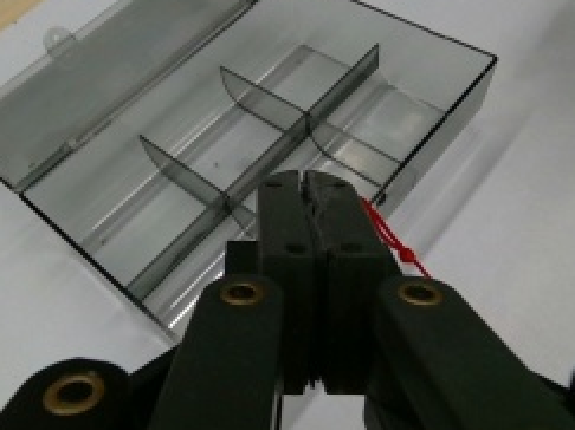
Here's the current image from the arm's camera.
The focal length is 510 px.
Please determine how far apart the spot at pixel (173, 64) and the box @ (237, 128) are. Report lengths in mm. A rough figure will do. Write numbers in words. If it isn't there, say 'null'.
Fifty-one millimetres.

